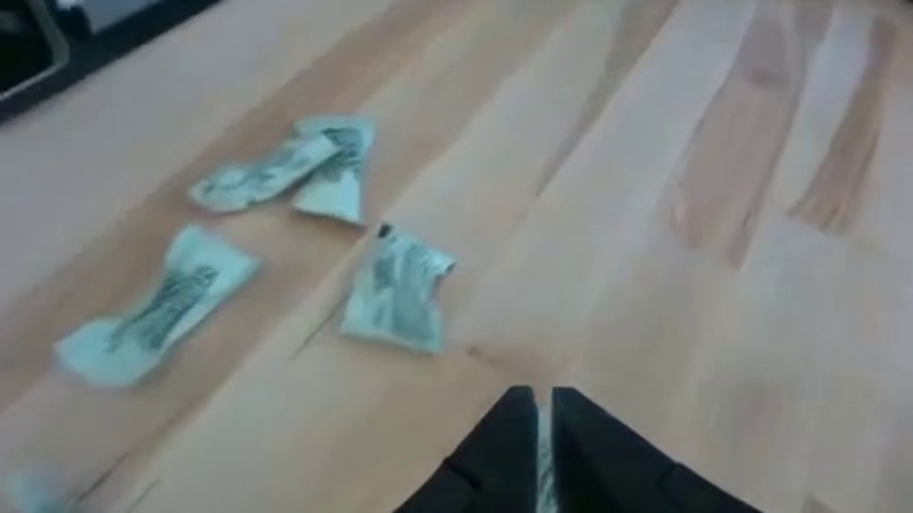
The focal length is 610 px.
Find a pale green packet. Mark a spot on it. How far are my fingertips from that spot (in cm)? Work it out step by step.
Where the fingertips would meet: pixel (557, 418), depth ≈ 10.9 cm
Pale green packet: pixel (116, 348), depth ≈ 17.7 cm
Forward = object depth - fingertip depth = 17.7 - 10.9 = 6.8 cm
Right of the fingertips ≈ -12.3 cm
Down from the fingertips ≈ -0.9 cm
Total distance = sqrt(forward^2 + right^2 + down^2) = sqrt(6.8^2 + (-12.3)^2 + (-0.9)^2) = 14.1 cm
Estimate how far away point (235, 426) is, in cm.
17.6
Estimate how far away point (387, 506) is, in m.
0.171
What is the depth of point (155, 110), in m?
0.241
